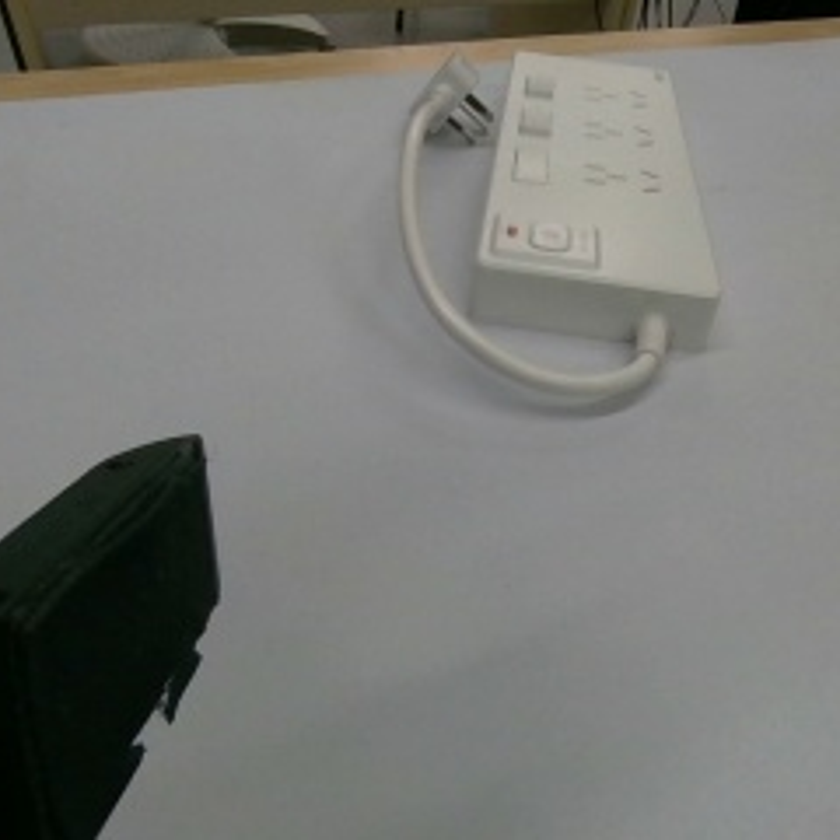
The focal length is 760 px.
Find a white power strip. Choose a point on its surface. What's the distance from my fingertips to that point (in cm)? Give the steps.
Where the fingertips would meet: pixel (534, 470), depth ≈ 11.4 cm
White power strip: pixel (596, 243), depth ≈ 27.2 cm
Ahead = object depth − fingertip depth = 27.2 − 11.4 = 15.8 cm
Right of the fingertips ≈ 3.6 cm
Down from the fingertips ≈ -7.1 cm
Total distance = √(ahead² + right² + down²) = √(15.8² + 3.6² + (-7.1)²) = 17.7 cm
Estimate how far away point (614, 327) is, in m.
0.270
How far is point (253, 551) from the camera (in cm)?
19.6
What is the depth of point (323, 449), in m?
0.224
